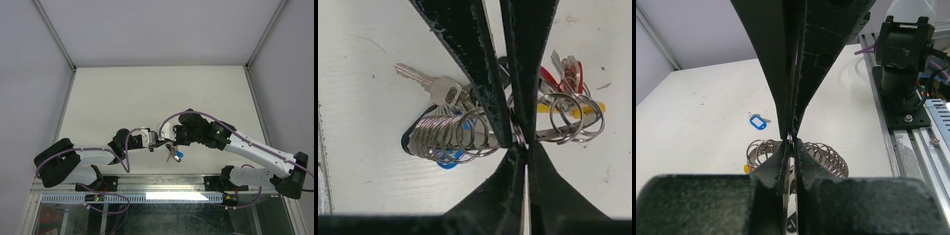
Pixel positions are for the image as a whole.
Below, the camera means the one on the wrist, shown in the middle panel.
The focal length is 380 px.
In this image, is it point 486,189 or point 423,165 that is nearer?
point 486,189

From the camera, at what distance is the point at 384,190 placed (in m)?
0.32

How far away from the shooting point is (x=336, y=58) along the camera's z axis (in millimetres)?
296

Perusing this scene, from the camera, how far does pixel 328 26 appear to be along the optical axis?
0.29 meters

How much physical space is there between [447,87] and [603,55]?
0.14 meters

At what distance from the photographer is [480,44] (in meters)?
0.11

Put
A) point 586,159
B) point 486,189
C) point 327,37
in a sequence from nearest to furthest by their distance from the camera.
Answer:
point 486,189 < point 327,37 < point 586,159

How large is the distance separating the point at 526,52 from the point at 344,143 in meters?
0.23

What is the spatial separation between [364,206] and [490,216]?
0.26 meters

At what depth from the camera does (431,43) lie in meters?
0.30

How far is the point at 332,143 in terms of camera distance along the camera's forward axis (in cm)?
30.7

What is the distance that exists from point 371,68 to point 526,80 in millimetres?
207

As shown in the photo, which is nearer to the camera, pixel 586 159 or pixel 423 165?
pixel 423 165

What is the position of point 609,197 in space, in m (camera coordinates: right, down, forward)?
(0.129, 0.077, 0.351)

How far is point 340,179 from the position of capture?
313mm

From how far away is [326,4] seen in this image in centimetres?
28.8

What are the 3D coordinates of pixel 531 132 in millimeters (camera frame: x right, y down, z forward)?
(21, 5, 136)
